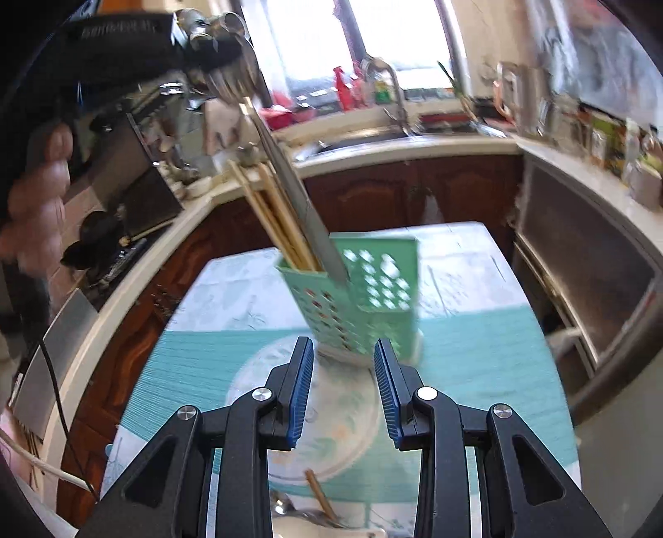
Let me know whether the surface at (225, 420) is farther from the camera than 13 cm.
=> Nope
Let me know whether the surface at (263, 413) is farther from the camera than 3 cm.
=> Yep
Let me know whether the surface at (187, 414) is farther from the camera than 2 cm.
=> Yep
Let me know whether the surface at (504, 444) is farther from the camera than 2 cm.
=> Yep
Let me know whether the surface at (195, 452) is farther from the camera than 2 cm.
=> Yep
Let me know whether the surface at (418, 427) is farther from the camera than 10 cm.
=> Nope
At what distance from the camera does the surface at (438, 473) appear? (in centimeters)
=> 4.5 cm
